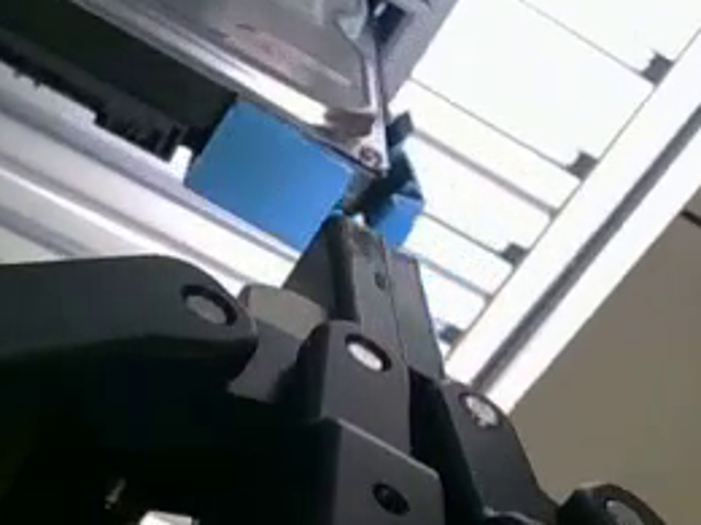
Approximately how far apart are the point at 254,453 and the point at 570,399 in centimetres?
134.0

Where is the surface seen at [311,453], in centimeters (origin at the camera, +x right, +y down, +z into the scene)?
(-0.4, 1.7, 9.5)

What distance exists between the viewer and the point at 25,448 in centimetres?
9.4

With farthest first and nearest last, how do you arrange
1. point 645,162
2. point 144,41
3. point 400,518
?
point 645,162 → point 144,41 → point 400,518

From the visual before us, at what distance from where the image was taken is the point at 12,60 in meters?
0.191

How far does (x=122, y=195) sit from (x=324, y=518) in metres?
0.302

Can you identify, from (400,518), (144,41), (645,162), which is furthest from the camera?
(645,162)

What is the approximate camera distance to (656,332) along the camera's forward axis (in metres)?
1.355

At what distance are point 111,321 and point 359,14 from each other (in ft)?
0.618

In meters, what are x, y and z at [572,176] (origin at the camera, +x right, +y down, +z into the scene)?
(0.076, -0.029, 0.371)

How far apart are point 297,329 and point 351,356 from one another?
0.62 inches

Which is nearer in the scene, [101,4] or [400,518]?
[400,518]

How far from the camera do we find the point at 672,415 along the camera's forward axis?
4.658ft

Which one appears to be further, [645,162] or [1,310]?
[645,162]

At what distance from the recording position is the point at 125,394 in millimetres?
99

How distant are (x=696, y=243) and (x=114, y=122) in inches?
46.69

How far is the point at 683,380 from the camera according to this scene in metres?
1.389

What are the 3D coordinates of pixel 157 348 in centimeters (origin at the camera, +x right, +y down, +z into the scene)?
(-1.8, 0.8, 9.9)

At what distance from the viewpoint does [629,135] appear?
0.364 m

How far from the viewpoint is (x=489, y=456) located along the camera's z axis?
0.115m

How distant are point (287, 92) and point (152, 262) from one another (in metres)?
0.092

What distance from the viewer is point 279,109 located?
0.194 meters
